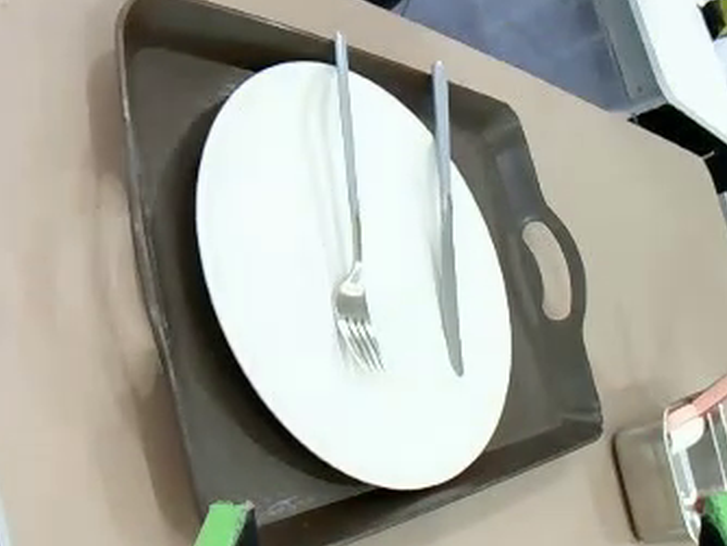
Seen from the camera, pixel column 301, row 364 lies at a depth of 397 millimeters.
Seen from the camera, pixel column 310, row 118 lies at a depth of 451 millimeters.
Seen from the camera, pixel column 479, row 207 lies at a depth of 598 millimeters.
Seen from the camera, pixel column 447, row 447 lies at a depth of 450 millimeters.
